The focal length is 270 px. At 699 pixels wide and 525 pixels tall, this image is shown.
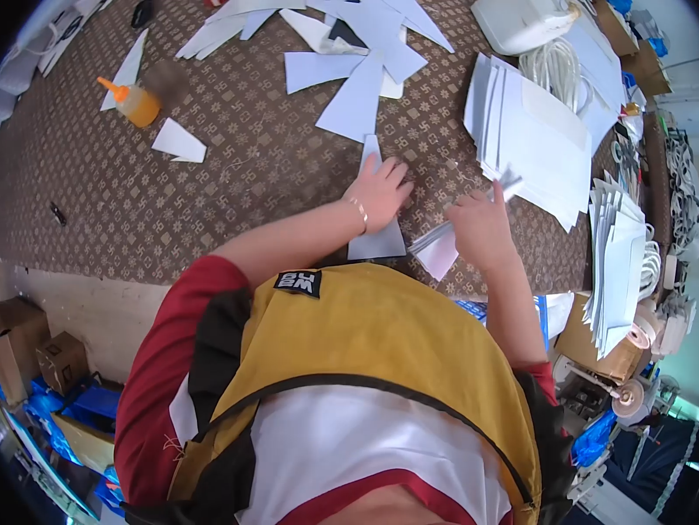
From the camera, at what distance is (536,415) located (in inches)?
7.00

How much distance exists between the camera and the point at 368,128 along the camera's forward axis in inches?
18.14

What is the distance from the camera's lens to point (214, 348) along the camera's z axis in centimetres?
16.3

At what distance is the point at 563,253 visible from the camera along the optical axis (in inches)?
23.97

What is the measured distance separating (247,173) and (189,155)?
0.420ft

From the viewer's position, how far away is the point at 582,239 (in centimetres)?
63.7

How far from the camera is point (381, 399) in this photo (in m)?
0.172

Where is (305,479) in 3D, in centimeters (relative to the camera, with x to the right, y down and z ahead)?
(-2.9, 13.2, 12.3)

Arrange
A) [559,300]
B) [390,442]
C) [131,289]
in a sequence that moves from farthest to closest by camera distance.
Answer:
[559,300]
[131,289]
[390,442]

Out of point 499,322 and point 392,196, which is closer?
point 499,322

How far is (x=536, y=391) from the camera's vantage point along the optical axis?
0.202 m

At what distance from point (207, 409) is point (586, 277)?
1.038m

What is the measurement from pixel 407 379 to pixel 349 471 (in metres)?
0.079

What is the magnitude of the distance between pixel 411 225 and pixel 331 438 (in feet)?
1.402

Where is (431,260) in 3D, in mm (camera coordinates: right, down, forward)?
(122, -3, 391)

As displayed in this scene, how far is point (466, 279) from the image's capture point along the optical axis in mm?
540

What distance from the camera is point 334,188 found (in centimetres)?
47.3

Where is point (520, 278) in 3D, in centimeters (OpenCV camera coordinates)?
(21.8, 2.1, 29.3)

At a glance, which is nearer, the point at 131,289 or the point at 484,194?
the point at 484,194

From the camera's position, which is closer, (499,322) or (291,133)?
(499,322)

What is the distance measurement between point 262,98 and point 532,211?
26.34 inches

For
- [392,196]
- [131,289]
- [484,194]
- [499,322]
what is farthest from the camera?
[131,289]

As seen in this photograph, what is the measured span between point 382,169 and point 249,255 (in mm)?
243
